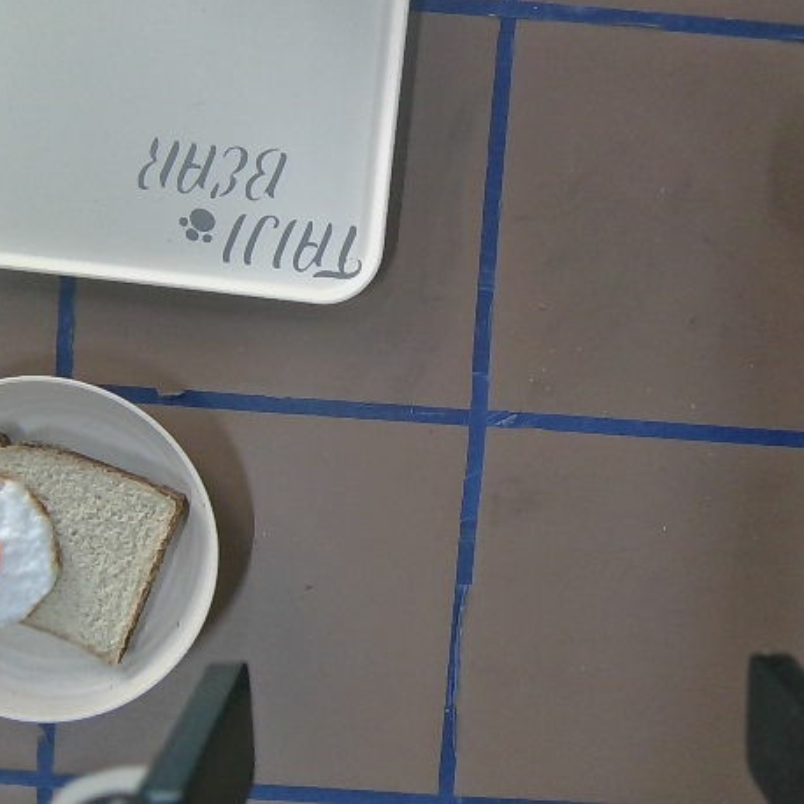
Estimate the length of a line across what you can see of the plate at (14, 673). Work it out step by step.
Physical size ≈ 19.8 cm
Opposite edges: (43, 378), (43, 720)
Apparent size = 720 - 378 = 342 px
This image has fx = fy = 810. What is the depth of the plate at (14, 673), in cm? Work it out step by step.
Depth = focal length * physical size / apparent size = 810 * 19.8 / 342 = 46.9 cm
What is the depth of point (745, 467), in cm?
49.0
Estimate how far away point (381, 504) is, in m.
0.487
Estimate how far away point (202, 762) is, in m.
0.116
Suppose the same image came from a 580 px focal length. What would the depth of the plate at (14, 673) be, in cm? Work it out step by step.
Depth = focal length * physical size / apparent size = 580 * 19.8 / 342 = 33.6 cm
